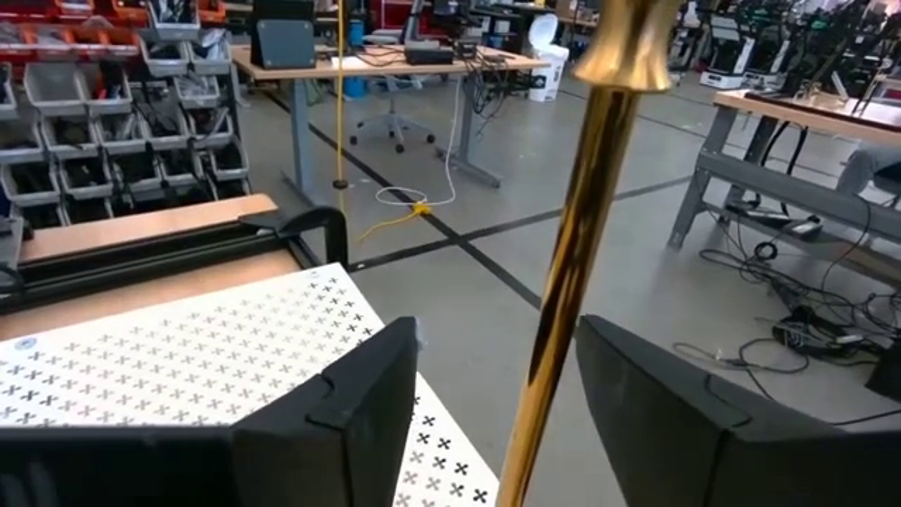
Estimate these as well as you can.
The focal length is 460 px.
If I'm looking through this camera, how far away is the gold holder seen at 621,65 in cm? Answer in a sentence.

Measured from the camera, the gold holder is 5.3 centimeters away.

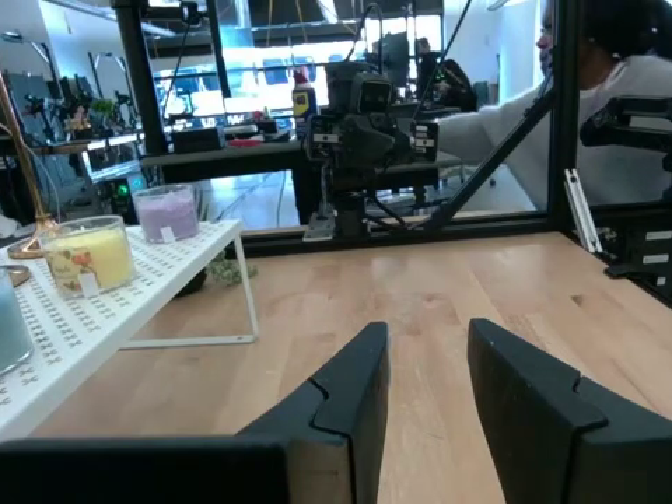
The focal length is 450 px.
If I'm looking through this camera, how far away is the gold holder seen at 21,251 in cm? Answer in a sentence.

Measured from the camera, the gold holder seen at 21,251 is 39.5 centimeters away.

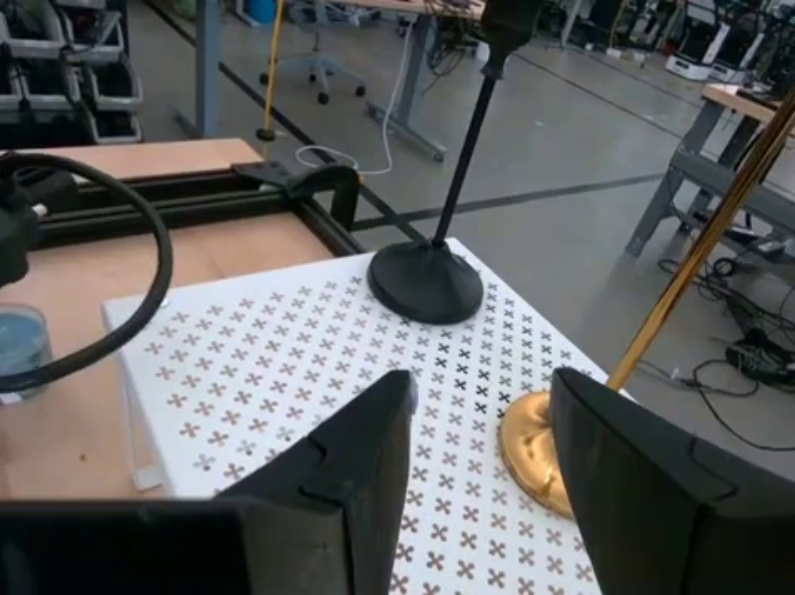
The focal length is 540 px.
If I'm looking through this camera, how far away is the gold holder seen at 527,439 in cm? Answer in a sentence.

Measured from the camera, the gold holder seen at 527,439 is 23.4 centimeters away.

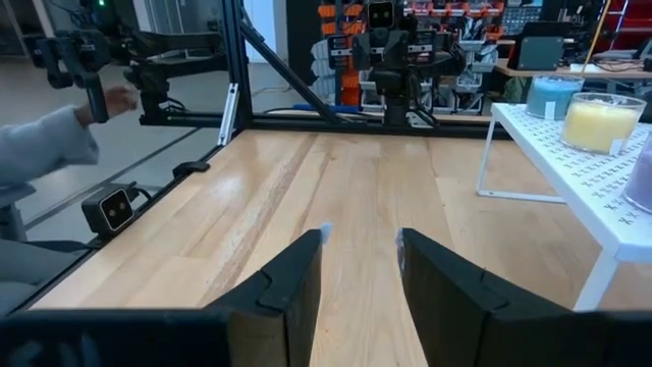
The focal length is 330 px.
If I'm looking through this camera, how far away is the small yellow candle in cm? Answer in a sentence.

Measured from the camera, the small yellow candle is 27.3 centimeters away.

